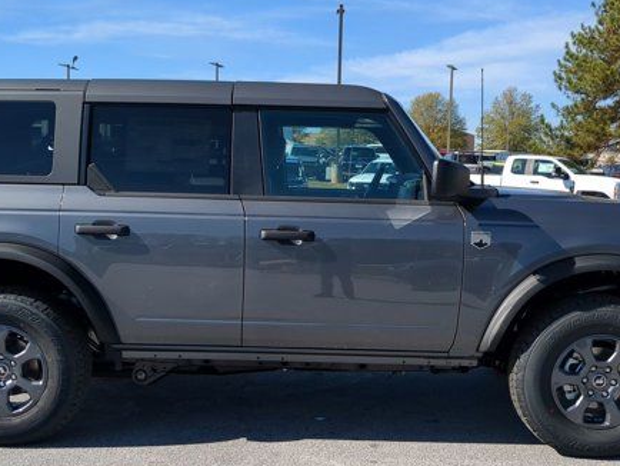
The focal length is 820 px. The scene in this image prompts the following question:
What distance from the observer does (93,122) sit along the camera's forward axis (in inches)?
180

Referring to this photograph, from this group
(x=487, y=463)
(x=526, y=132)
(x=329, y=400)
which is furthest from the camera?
(x=526, y=132)

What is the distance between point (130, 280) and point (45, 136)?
952mm

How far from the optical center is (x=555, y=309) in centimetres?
453

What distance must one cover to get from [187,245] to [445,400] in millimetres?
2250

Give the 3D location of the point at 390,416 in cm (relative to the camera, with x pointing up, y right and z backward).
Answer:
(-117, 51, -521)

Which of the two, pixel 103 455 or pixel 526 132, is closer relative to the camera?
pixel 103 455

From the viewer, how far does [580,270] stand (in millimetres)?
4379

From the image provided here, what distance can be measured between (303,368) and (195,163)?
129 centimetres

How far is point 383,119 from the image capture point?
458 cm

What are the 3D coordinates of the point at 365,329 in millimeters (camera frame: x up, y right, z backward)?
(-523, 298, -4444)

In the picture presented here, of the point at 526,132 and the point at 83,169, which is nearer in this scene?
the point at 83,169

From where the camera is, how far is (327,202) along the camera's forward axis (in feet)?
14.6

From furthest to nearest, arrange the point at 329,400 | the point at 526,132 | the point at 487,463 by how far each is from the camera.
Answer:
the point at 526,132 > the point at 329,400 > the point at 487,463

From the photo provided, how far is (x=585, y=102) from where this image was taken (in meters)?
36.1

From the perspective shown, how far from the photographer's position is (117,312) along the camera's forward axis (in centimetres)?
447

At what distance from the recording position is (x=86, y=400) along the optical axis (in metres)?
5.47

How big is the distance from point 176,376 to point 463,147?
67465 mm

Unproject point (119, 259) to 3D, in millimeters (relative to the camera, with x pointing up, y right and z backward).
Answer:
(-142, -1024, -4403)

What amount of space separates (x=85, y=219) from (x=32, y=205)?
31 centimetres

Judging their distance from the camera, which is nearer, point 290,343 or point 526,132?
point 290,343

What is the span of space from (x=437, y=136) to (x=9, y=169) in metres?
72.6

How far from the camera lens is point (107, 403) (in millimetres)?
5417
